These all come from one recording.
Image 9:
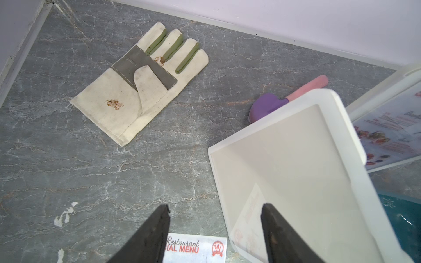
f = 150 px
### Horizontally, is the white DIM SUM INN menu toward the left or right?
Right

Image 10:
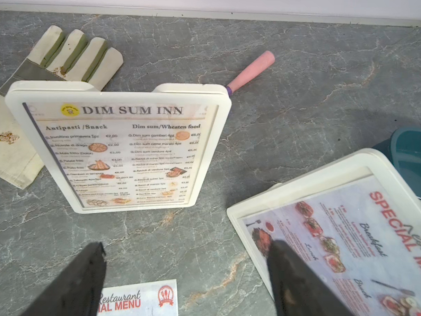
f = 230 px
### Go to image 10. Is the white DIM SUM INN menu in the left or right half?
Left

